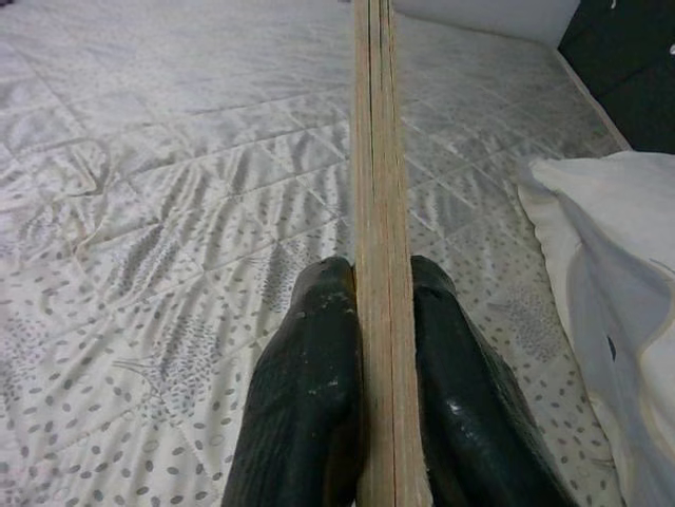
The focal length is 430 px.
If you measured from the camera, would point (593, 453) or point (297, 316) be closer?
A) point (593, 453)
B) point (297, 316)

B

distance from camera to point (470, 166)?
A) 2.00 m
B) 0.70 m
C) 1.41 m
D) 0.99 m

B

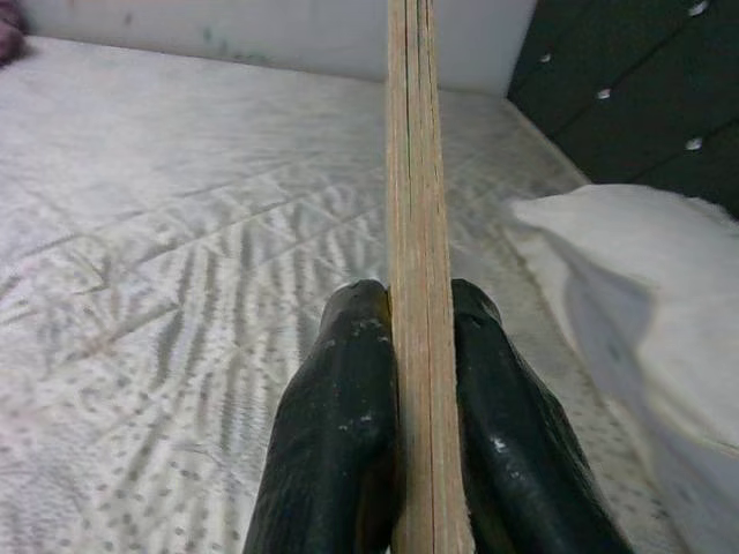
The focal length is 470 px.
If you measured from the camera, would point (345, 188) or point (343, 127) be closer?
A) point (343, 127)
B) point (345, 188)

B

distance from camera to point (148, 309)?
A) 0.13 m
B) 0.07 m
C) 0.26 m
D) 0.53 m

D

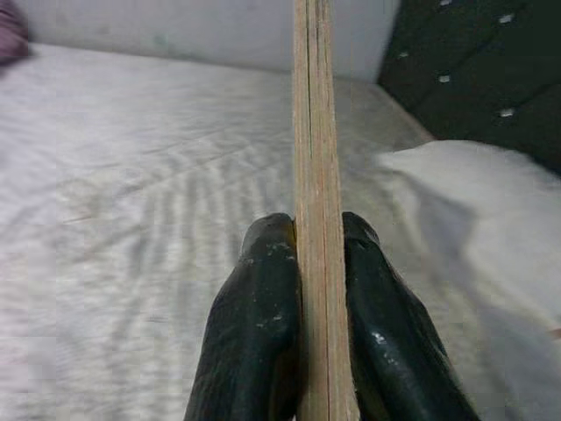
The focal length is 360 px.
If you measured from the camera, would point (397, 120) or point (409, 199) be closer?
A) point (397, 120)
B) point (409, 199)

B

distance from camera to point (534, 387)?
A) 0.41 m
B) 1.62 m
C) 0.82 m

A

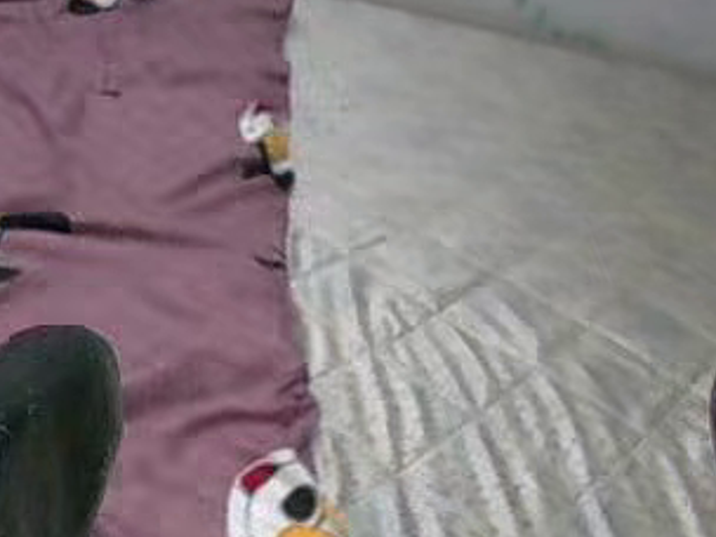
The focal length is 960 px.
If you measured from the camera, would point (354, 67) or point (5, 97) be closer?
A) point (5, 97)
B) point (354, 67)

A

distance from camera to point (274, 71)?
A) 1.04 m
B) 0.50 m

A

